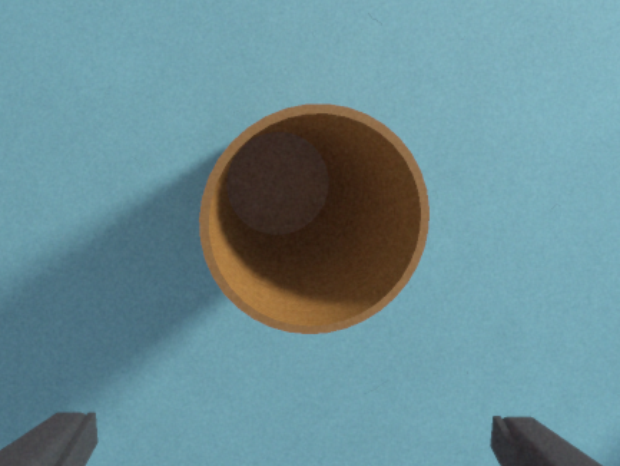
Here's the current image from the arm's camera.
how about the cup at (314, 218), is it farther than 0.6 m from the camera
no

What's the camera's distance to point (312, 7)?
approximately 0.298 m

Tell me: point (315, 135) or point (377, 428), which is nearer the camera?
point (315, 135)

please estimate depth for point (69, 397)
approximately 0.315 m

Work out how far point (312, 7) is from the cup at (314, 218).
approximately 0.094 m

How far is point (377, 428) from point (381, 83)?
approximately 0.176 m

